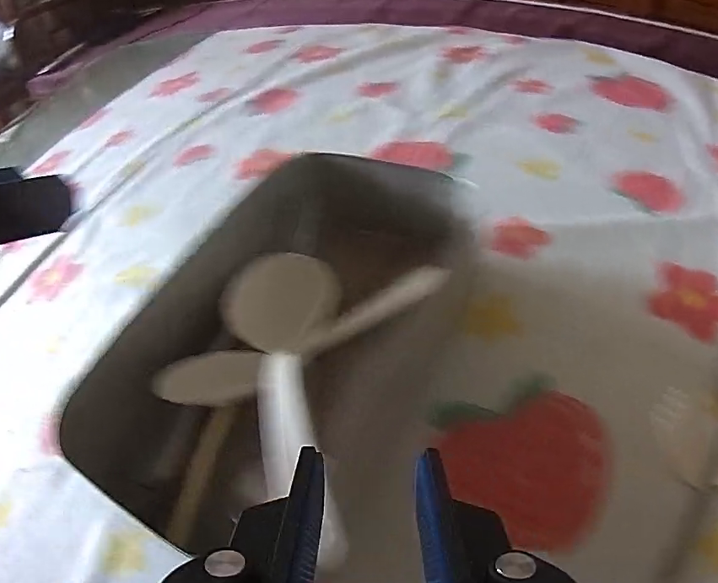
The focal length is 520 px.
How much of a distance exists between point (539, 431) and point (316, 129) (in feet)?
1.034

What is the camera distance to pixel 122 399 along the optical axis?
0.225 meters

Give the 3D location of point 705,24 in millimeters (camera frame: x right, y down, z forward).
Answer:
(727, -591, 820)

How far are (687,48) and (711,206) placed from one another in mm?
701

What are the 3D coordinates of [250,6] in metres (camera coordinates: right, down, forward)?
(-0.301, -0.795, 1.267)

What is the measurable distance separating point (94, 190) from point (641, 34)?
0.946 meters

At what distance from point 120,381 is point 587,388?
0.217m

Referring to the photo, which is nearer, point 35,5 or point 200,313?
point 200,313

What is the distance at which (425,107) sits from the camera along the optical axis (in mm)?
426

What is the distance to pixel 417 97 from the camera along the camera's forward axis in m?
0.441

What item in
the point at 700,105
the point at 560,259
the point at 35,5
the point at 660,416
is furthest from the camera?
the point at 35,5

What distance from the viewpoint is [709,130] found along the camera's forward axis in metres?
0.358

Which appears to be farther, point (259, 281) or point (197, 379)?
point (259, 281)

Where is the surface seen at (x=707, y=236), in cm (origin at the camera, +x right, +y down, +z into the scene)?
(21.8, -3.9, 27.4)

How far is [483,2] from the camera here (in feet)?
3.187

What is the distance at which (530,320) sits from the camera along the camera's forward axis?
25.4cm

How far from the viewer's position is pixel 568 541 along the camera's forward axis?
0.574 feet

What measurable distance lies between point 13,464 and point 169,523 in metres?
0.121

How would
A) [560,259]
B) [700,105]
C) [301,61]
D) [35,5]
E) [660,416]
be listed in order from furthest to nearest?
[35,5] > [301,61] > [700,105] > [560,259] > [660,416]

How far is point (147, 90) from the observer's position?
60.2 cm

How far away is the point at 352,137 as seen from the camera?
40.7 centimetres

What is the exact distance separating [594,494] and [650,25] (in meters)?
1.018
